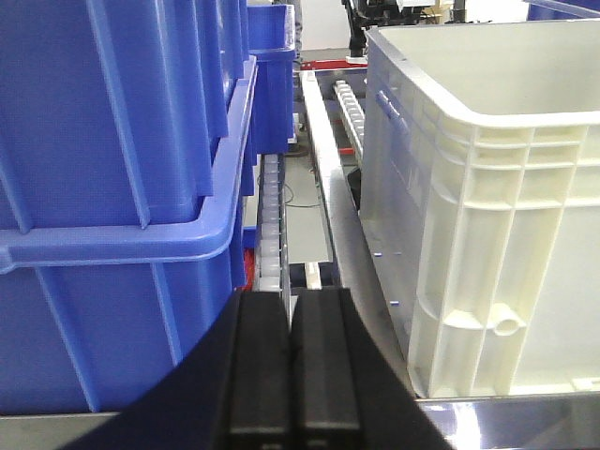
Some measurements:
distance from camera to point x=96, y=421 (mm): 323
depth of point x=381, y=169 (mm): 432
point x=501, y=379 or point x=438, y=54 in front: point x=501, y=379
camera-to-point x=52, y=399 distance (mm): 320
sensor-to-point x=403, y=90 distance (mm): 330
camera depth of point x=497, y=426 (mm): 324
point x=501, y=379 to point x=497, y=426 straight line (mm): 37
